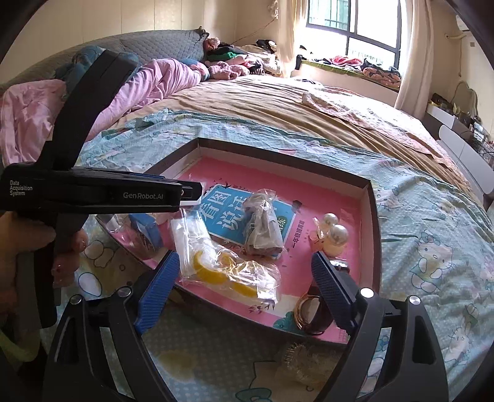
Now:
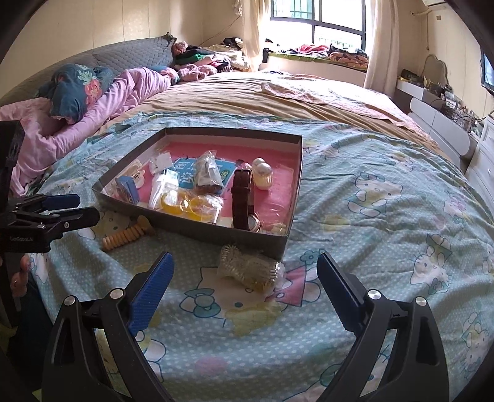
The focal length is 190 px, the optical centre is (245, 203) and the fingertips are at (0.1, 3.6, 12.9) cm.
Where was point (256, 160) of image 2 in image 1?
[328, 216]
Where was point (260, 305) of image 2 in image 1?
out of view
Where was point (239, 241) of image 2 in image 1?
[311, 341]
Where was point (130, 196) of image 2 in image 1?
[150, 243]
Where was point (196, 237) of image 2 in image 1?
[247, 321]
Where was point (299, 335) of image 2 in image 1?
out of view
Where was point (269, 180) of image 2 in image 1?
[342, 249]
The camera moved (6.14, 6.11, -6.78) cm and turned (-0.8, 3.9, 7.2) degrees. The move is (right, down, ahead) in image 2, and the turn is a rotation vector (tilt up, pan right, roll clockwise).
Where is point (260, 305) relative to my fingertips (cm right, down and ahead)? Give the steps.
Same point in image 1: out of view, so can't triangulate
Depth ≈ 15.1 cm
Right of the camera ≈ 1.4 cm
Down from the camera ≈ 9.1 cm
Offset = (right, down, depth) - fingertips = (1.4, 9.1, 15.1) - (0.1, 3.6, 12.9) = (1.3, 5.5, 2.2) cm
Between the fingers? no
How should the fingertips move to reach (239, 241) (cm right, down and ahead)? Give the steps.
Same point in image 1: (311, 341)
Lens distortion: too large to triangulate
Depth ≈ 18.1 cm
Right of the camera = (x - centre x) × depth / focal length = (239 - 245) × 18.1 / 190 = -0.6 cm
Down from the camera = (y - centre y) × depth / focal length = (241 - 203) × 18.1 / 190 = 3.6 cm
Offset = (right, down, depth) - fingertips = (-0.6, 3.6, 18.1) - (0.1, 3.6, 12.9) = (-0.7, 0.0, 5.2) cm
Between the fingers? no
